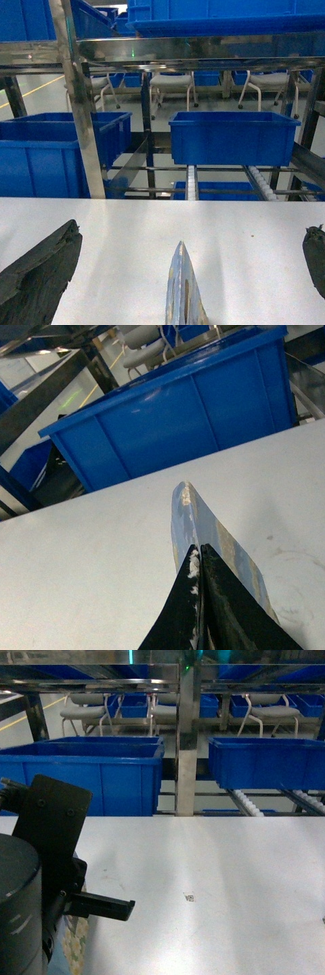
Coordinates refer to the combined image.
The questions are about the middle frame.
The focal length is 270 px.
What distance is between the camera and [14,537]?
1.820 ft

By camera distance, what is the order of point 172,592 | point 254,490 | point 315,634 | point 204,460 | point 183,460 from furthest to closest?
point 183,460 → point 204,460 → point 254,490 → point 315,634 → point 172,592

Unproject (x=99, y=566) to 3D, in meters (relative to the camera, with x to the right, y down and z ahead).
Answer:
(-0.084, 0.107, 0.371)

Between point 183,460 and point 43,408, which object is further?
point 43,408

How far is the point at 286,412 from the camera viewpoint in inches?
17.27

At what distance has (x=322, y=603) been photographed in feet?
0.701

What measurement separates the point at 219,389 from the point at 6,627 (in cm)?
46.3

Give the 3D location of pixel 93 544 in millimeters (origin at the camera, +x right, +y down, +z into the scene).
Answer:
(-103, 86, 416)

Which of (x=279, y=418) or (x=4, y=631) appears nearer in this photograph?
(x=4, y=631)

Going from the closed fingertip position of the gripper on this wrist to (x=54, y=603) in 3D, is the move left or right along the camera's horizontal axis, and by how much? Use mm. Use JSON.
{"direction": "left", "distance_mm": 155}

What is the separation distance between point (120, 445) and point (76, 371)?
2.106 ft

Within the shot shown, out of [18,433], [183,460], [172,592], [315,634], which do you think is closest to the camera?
[172,592]

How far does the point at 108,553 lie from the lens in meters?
0.383

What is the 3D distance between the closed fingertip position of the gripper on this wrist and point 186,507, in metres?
0.034

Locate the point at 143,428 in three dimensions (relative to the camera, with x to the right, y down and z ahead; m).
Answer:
(-0.033, -0.108, 0.501)

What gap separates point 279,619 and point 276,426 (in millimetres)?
331

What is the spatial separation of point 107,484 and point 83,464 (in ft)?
0.207

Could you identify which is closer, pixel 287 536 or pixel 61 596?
pixel 287 536

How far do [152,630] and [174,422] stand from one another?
448 mm

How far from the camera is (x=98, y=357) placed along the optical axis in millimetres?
1097

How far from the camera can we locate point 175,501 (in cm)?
15.4

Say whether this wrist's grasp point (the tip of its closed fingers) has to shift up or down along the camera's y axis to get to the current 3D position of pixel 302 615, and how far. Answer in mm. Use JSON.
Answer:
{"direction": "down", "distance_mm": 80}

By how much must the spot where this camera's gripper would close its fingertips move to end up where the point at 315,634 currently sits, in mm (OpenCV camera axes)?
(104, 89, 100)

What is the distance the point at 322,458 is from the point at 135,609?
11.20 inches

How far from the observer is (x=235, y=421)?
46.1cm

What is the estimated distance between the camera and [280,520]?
0.291 meters

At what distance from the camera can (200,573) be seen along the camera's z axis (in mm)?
84
